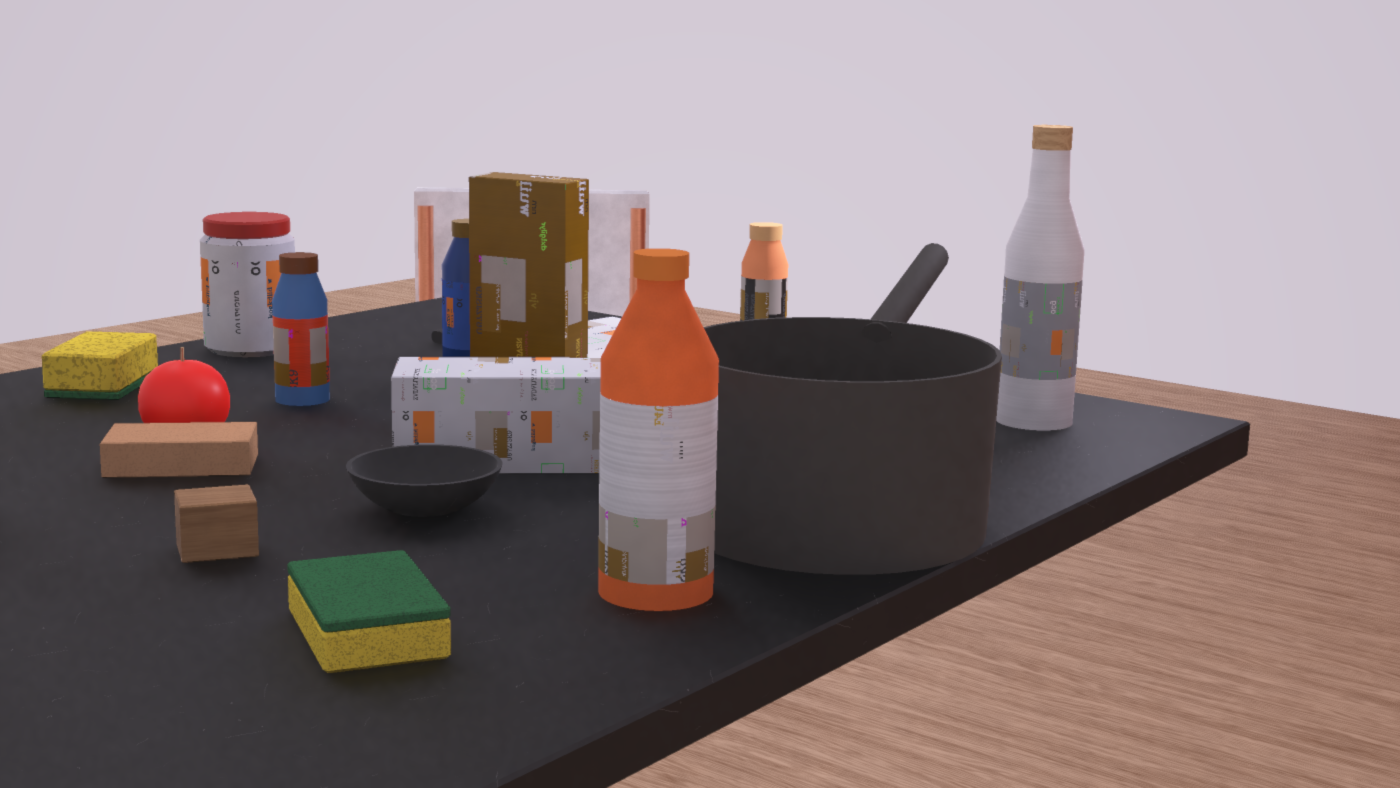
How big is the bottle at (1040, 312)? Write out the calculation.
Real size ~ 23.3 cm
Opposite edges: (1033, 429), (1053, 125)
Size in the image = sqrt((1053 - 1033)**2 + (429 - 125)**2) = 305 px
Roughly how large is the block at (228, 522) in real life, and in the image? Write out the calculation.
Real size ~ 4.5 cm
Opposite edges: (176, 526), (257, 520)
Size in the image = sqrt((257 - 176)**2 + (526 - 520)**2) = 81 px
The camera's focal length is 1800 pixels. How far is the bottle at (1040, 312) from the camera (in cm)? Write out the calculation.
Depth = focal length * real size / size in the image = 1800 * 23.3 / 305 = 137.5 cm
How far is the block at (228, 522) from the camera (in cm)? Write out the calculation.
Depth = focal length * real size / size in the image = 1800 * 4.5 / 81 = 100.0 cm
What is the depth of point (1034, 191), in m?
1.371
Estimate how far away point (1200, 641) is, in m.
3.473
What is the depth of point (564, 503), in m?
1.172
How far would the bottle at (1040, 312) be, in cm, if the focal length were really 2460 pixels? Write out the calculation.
Depth = focal length * real size / size in the image = 2460 * 23.3 / 305 = 187.9 cm
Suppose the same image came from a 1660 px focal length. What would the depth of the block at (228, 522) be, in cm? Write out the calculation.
Depth = focal length * real size / size in the image = 1660 * 4.5 / 81 = 92.2 cm
